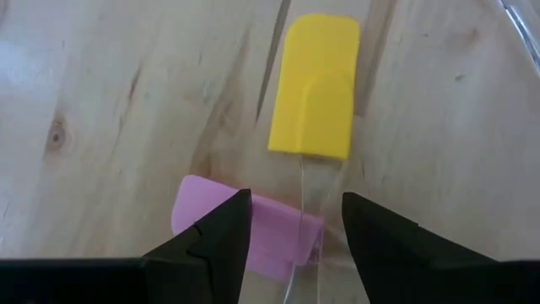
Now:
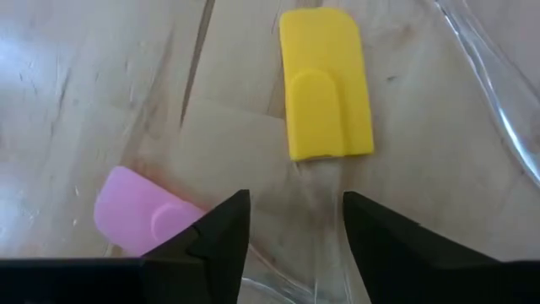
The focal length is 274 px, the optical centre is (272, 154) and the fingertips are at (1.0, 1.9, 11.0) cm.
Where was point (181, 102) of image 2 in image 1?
[257, 97]
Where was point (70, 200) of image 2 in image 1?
[141, 196]
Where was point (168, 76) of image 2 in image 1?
[244, 70]
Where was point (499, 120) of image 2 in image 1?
out of view
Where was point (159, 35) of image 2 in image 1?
[234, 29]
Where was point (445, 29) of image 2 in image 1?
[510, 32]
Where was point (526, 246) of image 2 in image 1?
out of view
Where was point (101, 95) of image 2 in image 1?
[174, 89]
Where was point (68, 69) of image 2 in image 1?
[139, 65]
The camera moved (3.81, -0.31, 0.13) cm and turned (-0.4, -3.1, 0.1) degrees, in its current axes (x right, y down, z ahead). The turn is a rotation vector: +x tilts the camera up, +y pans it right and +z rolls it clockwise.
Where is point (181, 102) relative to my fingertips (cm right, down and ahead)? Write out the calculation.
Match in image 1: (257, 97)
Lens distortion: small
Corrected for the turn = (257, 97) rotated by (0.4, 3.1, -0.1) degrees = (272, 95)
Parallax in x = 272 - 181 = 91 px
Pixels from centre = 272 - 272 = 0 px
Depth = (focal length × move right - pixels from centre × move ahead) / parallax = (274 × 3.81 - 0 × 0.13) / 91 = (1043.94 - 0) / 91 = 1043.94 / 91 = 11.5 cm
Right of the camera = (x - centre x) × depth / focal length = (181 - 272) × 11.5 / 274 = -3.8 cm
Down from the camera = (y - centre y) × depth / focal length = (102 - 154) × 11.5 / 274 = -2.2 cm
From the fingertips = (right, down, depth) - fingertips = (-3.8, -2.2, 11.5) - (1.0, 1.9, 11.0) = (-4.8, -4.1, 0.5) cm
If I closed now, would that point be between the fingertips? no
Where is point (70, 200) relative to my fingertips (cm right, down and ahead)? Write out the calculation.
Match in image 1: (141, 196)
Lens distortion: small
Corrected for the turn = (141, 196) rotated by (0.4, 3.1, -0.1) degrees = (159, 193)
Parallax in x = 159 - 70 = 89 px
Pixels from centre = 159 - 272 = -113 px
Depth = (focal length × move right - pixels from centre × move ahead) / parallax = (274 × 3.81 - (-113) × 0.13) / 89 = (1043.94 - (-14.69)) / 89 = 1058.63 / 89 = 11.9 cm
Right of the camera = (x - centre x) × depth / focal length = (70 - 272) × 11.9 / 274 = -8.8 cm
Down from the camera = (y - centre y) × depth / focal length = (200 - 154) × 11.9 / 274 = 2.0 cm
From the fingertips = (right, down, depth) - fingertips = (-8.8, 2.0, 11.9) - (1.0, 1.9, 11.0) = (-9.8, 0.1, 0.9) cm
If I closed now, would that point be between the fingertips? no
